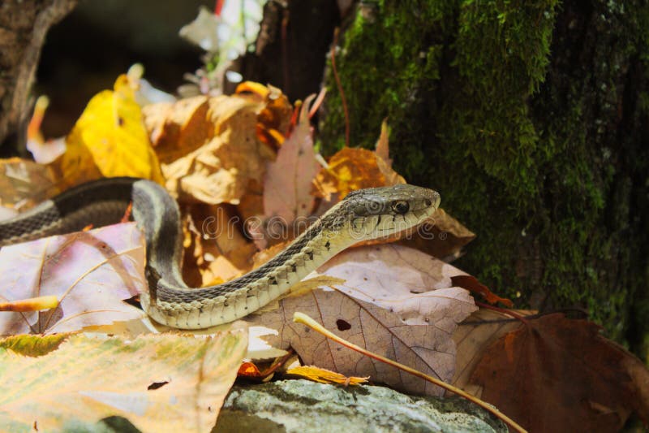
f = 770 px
need distance the yellow leaf seen at [109, 140] to the crumpled leaf seen at [379, 320]
Give it in centimeters. Return JSON.
=> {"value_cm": 12.4}
Does the yellow leaf seen at [109, 140] measure wider than 5 centimetres across? Return JSON.
=> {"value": false}
Which has the larger distance to the camera, the crumpled leaf seen at [379, 320] or the yellow leaf seen at [109, 140]? Return JSON.
=> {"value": "yellow leaf"}
How far does the camera sit from the thin stick seen at [406, 369]? Give it in centimeters. Return JSON.
=> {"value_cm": 18.2}
